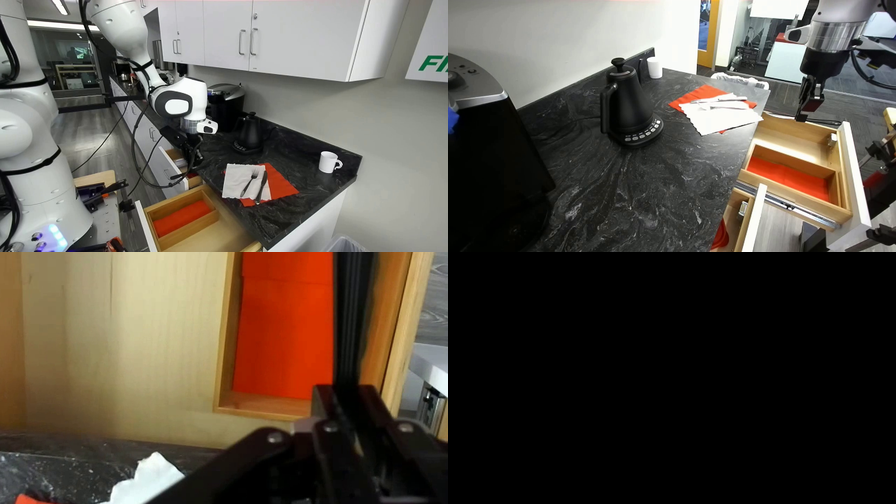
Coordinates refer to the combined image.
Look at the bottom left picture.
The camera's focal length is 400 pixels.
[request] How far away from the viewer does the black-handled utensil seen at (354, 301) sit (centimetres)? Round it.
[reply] Around 14cm.
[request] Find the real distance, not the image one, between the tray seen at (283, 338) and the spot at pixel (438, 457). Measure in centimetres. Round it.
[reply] They're about 30cm apart.
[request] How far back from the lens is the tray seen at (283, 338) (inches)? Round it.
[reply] Depth: 16in.
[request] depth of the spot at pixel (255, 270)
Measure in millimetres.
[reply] 377mm, roughly.
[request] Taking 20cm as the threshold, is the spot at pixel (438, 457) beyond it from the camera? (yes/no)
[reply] No.
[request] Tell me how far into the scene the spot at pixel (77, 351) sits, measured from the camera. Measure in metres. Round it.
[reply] Close to 0.43m.
